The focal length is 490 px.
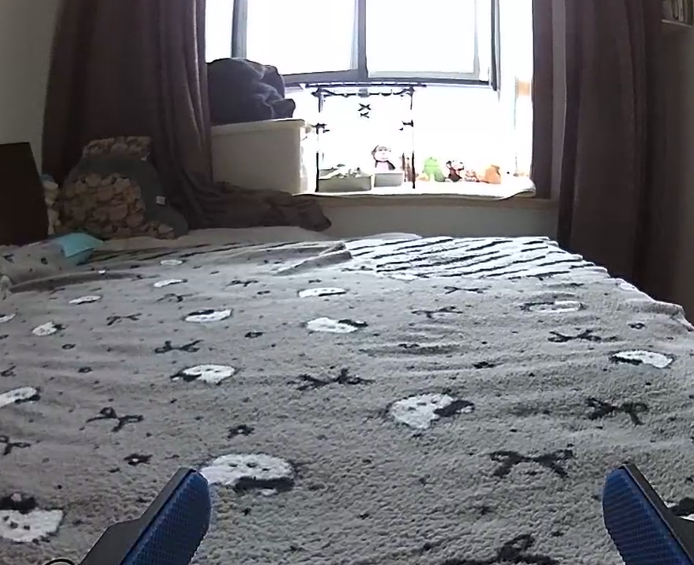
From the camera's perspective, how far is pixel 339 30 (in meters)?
2.438

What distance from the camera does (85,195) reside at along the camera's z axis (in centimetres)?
175.4

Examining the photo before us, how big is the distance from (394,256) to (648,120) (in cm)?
124.9

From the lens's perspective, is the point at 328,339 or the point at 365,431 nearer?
the point at 365,431

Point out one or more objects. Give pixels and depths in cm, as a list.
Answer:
- windowsill [426,188]: 203.1 cm

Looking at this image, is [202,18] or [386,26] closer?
[202,18]

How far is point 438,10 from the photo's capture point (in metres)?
2.391

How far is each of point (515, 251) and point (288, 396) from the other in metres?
0.952

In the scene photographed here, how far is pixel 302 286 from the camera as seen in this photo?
1.043 meters

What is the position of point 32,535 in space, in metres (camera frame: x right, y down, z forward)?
(-0.296, 0.214, 0.331)

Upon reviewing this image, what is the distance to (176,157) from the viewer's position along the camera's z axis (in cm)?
183.8

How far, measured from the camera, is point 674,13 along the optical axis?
1.427 metres

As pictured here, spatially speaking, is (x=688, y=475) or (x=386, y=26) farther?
(x=386, y=26)

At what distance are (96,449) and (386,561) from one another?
1.153 ft

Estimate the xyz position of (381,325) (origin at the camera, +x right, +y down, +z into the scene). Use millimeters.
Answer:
(56, 70, 790)

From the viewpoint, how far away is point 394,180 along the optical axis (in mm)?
2257

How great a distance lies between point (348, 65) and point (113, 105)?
1261 mm

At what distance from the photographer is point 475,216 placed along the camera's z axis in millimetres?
1884
